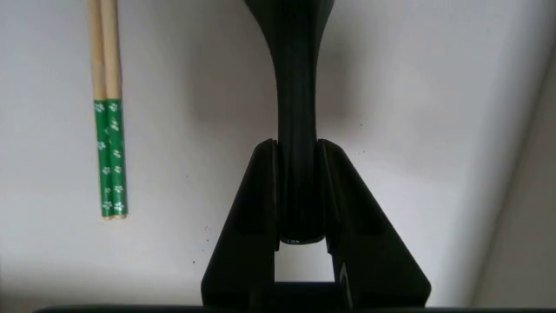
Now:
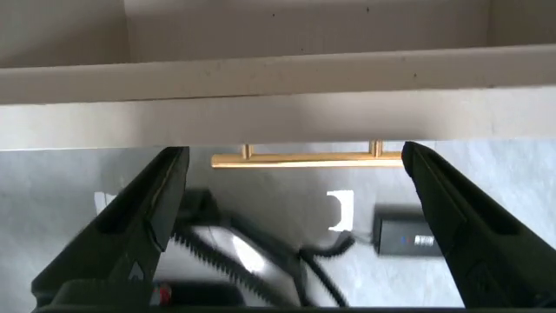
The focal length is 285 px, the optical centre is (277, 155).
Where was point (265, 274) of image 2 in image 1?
out of view
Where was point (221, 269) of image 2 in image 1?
out of view
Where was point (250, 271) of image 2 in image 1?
out of view
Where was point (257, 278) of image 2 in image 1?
out of view
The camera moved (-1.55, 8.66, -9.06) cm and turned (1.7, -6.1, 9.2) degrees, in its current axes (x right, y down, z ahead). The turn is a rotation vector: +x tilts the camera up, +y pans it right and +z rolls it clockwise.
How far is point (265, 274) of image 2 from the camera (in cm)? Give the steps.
In image 1: out of view, so can't triangulate
Estimated depth ≈ 45.9 cm
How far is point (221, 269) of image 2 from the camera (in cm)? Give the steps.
In image 1: out of view, so can't triangulate
Estimated depth ≈ 45.9 cm
